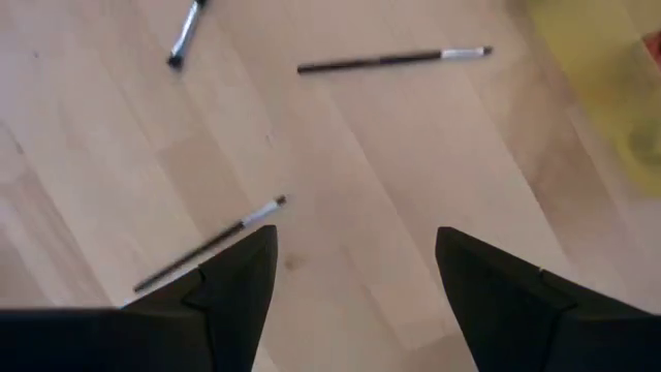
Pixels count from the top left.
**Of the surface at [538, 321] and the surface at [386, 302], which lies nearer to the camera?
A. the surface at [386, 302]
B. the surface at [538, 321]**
B

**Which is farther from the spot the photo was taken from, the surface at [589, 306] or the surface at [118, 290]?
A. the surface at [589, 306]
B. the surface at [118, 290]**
B

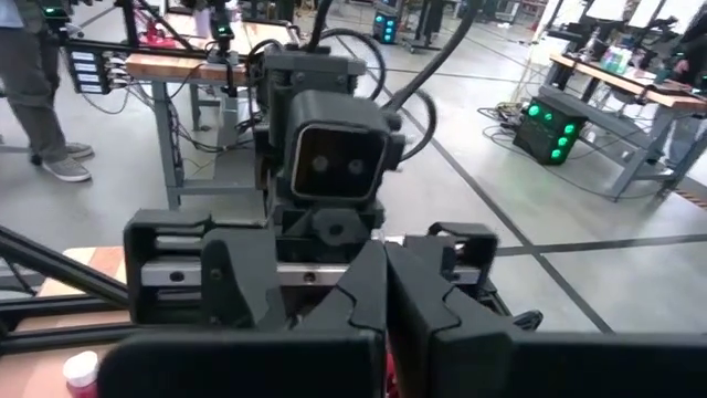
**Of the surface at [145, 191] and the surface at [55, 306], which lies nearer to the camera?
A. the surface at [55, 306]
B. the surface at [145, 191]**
A

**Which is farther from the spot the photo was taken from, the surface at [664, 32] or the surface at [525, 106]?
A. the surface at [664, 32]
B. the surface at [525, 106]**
B

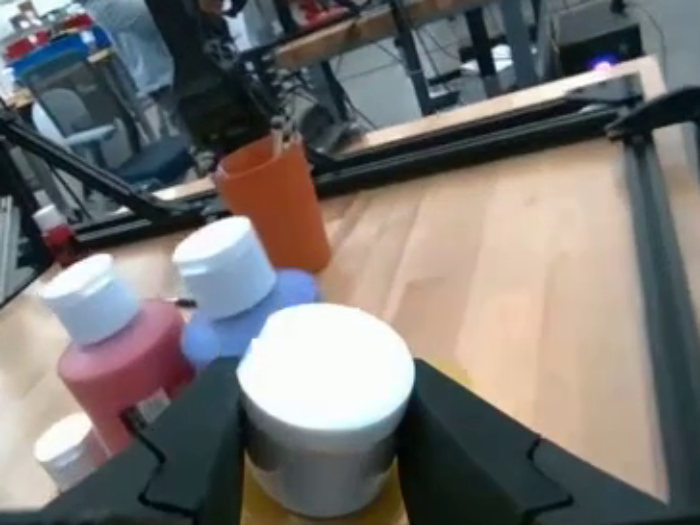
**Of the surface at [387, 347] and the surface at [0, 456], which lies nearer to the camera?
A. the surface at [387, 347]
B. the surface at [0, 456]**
A

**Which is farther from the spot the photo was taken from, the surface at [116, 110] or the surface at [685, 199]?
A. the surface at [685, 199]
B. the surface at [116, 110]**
B

